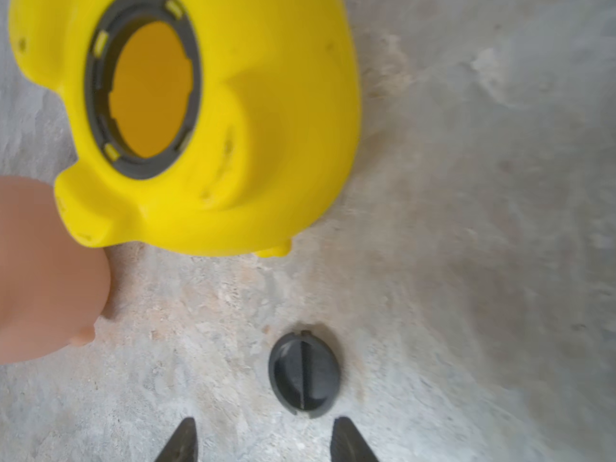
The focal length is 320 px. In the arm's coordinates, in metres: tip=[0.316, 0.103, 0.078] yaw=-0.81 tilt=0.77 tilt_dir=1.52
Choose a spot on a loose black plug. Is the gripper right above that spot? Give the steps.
Loose black plug: at (303, 374)
Where the gripper would land: (344, 375)
Gap right in the picture ≈ -0.018 m
Gap up in the picture ≈ -0.002 m
Picture right, in the arm's axes = (cos(yaw), sin(yaw)) = (cos(-0.81), sin(-0.81)) = (0.689, -0.724)
Picture up, in the arm's axes = (-sin(yaw), cos(yaw)) = (0.724, 0.689)
Move = gap right × picture right + gap up × picture up = -0.018 × (0.689, -0.724) + (-0.002) × (0.724, 0.689) = (-0.014, 0.012) m
New position = tip + move = (0.316, 0.103) + (-0.014, 0.012) = (0.302, 0.115) m
Length of the move = √((-0.014)² + 0.012²) = 0.018 m
Lined up (within 0.02 m)? 0.018 < 0.02, so yes
